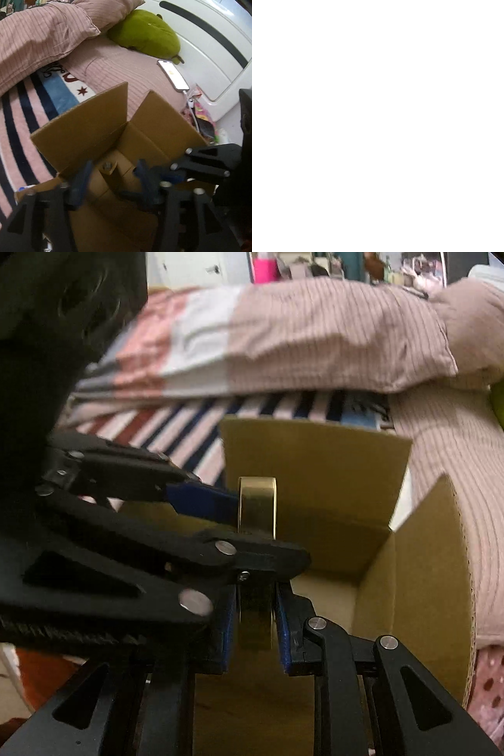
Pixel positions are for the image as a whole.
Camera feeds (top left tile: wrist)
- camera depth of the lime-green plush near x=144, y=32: 36.0 centimetres
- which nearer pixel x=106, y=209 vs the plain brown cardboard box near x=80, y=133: the plain brown cardboard box near x=80, y=133
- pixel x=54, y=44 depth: 24.8 centimetres
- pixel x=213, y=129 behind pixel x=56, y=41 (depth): 12.8 centimetres
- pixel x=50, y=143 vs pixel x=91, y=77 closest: pixel x=50, y=143
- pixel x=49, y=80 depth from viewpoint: 32.4 centimetres
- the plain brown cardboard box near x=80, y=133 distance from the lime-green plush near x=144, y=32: 46.1 centimetres
